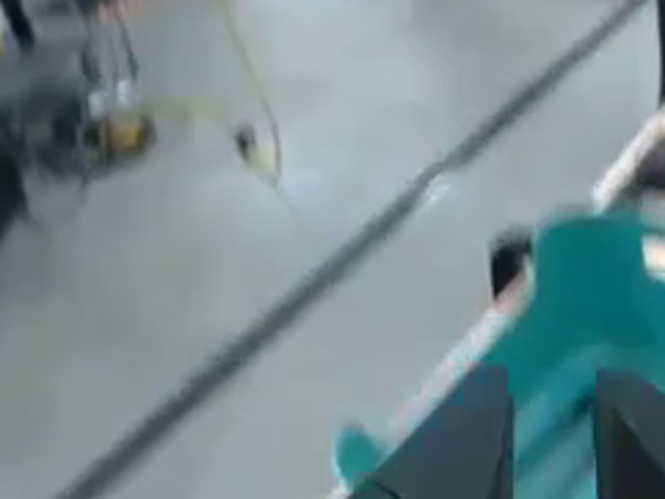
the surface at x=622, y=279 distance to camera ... 60.2 centimeters
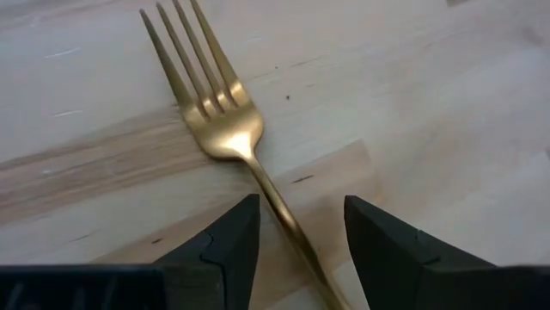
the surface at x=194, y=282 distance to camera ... 4.2 centimeters
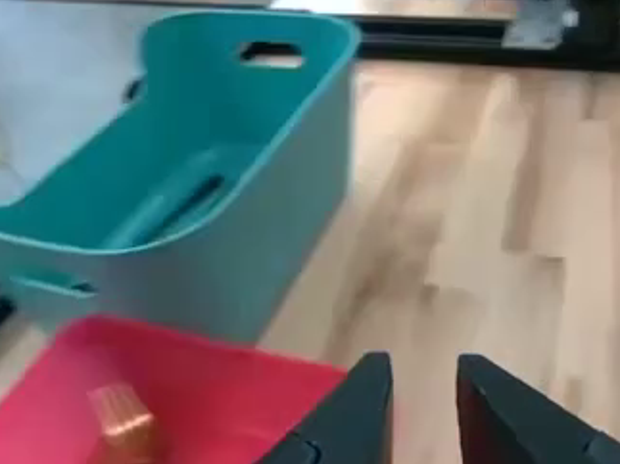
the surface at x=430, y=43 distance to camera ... 66.2 centimeters
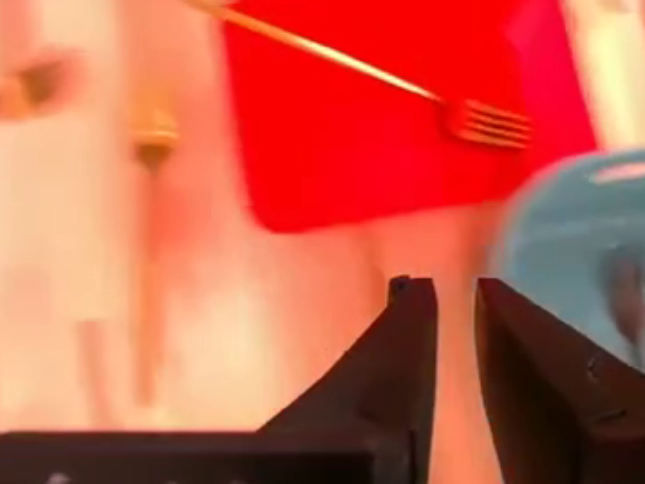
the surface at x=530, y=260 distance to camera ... 34.6 centimeters
